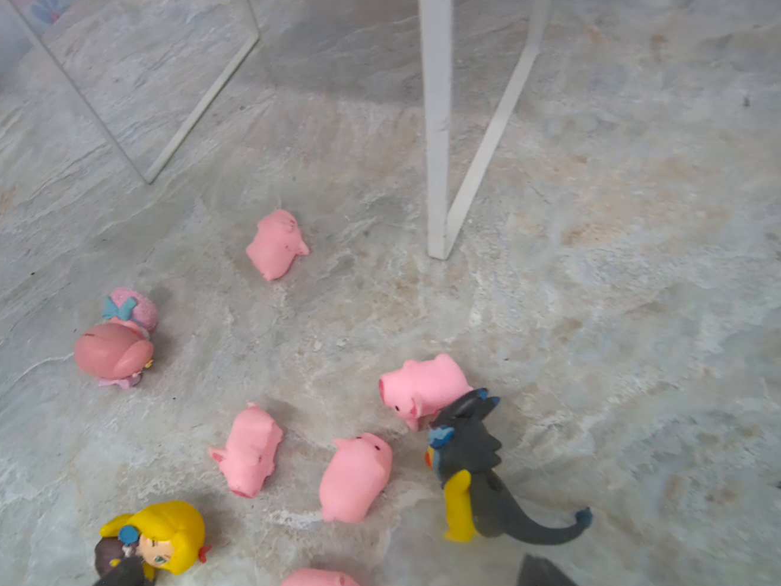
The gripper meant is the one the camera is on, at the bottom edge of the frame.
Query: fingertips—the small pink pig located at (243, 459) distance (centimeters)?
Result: 13.3 cm.
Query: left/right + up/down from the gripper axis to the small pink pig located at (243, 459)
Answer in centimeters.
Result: Left by 5.4 cm, down by 5.8 cm.
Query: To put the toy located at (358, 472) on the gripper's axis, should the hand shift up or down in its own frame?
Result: Down.
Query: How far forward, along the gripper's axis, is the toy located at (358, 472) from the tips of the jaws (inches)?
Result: 3.7 in.
